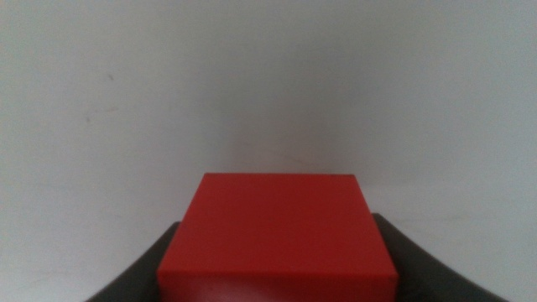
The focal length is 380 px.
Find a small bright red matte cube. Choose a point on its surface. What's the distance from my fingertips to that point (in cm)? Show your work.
Where the fingertips would meet: at (280, 250), depth ≈ 11.9 cm
Small bright red matte cube: at (278, 242), depth ≈ 9.9 cm
Ahead = object depth - fingertip depth = 9.9 - 11.9 = -2.0 cm
Right of the fingertips ≈ -0.1 cm
Down from the fingertips ≈ -0.7 cm
Distance = sqrt(ahead^2 + right^2 + down^2) = sqrt((-2.0)^2 + (-0.1)^2 + (-0.7)^2) = 2.1 cm
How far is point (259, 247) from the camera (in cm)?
9.7
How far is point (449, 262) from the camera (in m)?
0.175
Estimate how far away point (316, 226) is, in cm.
10.6
